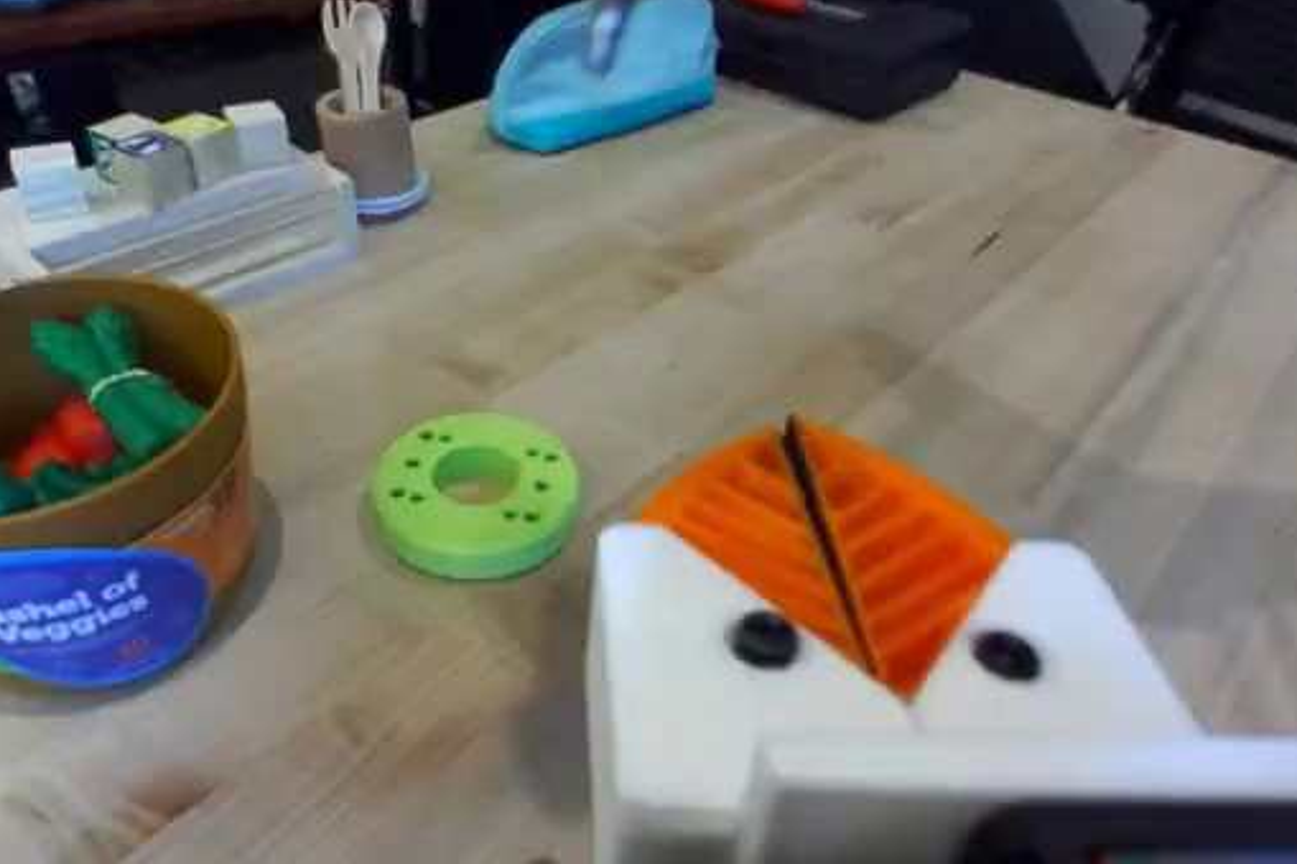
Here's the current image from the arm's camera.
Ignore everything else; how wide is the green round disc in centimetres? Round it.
about 9 centimetres
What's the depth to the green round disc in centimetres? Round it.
about 41 centimetres
